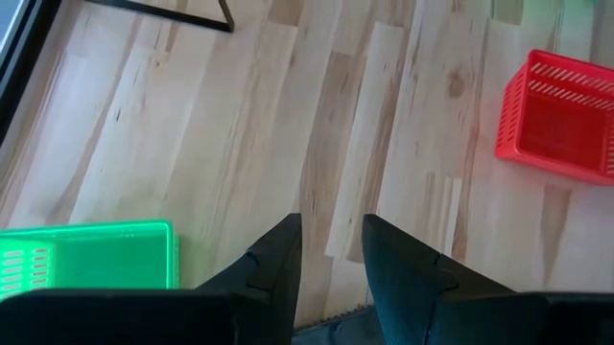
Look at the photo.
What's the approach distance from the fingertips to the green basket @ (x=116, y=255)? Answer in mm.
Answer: 170 millimetres
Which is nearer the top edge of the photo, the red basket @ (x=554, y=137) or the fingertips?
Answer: The red basket @ (x=554, y=137)
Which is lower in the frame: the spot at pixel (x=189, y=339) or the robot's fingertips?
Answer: The spot at pixel (x=189, y=339)
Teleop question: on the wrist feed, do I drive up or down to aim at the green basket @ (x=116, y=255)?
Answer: Down
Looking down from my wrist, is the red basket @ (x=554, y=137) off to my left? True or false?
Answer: False
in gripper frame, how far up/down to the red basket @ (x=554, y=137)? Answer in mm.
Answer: 23 millimetres down
